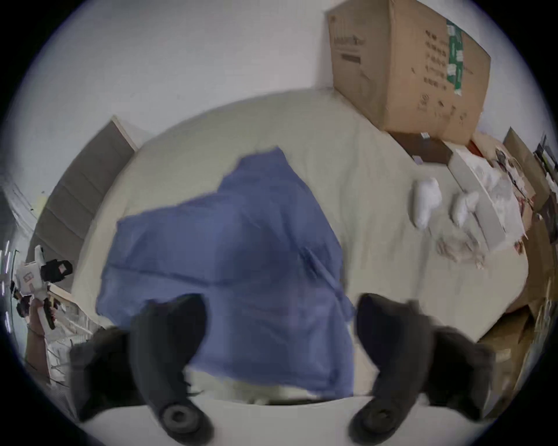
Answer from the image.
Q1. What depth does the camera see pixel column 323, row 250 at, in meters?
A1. That's 0.235 meters.

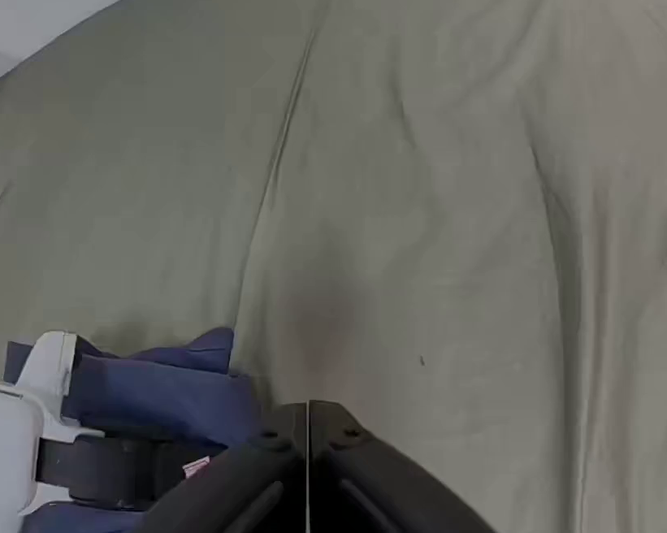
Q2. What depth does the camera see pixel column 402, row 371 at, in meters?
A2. That's 0.279 meters.

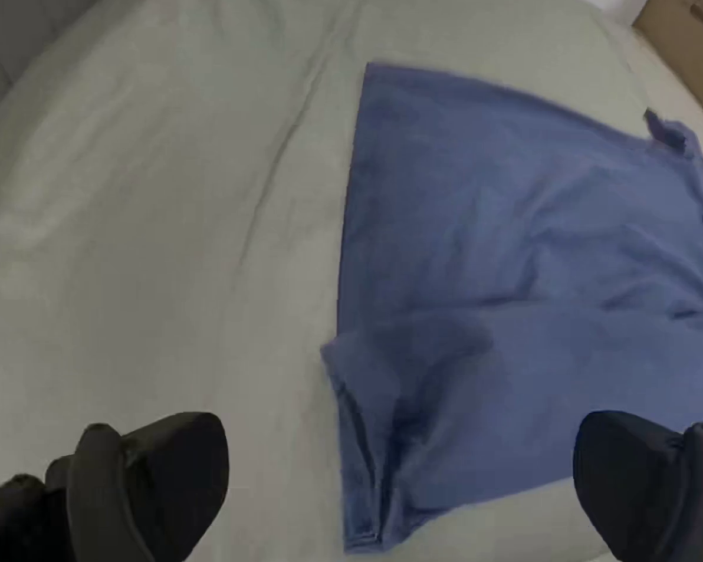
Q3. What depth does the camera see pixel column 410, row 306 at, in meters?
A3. That's 0.202 meters.

